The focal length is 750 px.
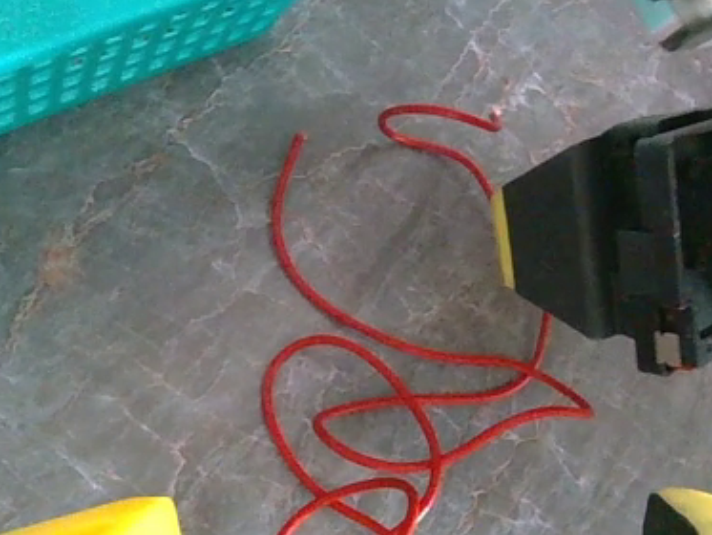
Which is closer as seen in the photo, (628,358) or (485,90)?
(628,358)

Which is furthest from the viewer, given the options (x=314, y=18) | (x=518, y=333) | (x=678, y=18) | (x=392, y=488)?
(x=314, y=18)

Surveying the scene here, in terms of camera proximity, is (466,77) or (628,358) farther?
(466,77)

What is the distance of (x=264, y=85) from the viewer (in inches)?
11.54

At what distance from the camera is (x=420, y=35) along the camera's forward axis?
324mm

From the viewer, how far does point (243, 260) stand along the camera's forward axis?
0.27 m

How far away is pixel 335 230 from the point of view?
281mm

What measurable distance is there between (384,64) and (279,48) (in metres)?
0.04

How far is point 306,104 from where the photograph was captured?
29.6 centimetres

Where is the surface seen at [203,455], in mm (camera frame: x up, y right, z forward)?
(-59, -48, 241)

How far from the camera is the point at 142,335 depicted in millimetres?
248

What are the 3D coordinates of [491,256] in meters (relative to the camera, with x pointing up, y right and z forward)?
(0.004, 0.054, 0.297)

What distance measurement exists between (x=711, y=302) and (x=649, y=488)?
0.12 metres

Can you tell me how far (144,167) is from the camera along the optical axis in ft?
0.88

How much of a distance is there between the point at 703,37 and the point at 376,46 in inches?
5.95

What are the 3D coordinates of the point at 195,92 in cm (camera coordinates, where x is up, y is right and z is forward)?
(6.5, -6.0, 28.3)

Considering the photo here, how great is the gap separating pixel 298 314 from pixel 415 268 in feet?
0.16

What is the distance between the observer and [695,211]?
0.18 meters

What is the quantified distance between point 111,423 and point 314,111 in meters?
0.14

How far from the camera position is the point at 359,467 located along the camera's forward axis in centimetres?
25.3

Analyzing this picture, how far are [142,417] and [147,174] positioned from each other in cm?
8.4

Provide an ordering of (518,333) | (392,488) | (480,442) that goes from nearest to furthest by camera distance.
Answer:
(392,488) → (480,442) → (518,333)

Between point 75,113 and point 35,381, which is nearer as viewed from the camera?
point 35,381
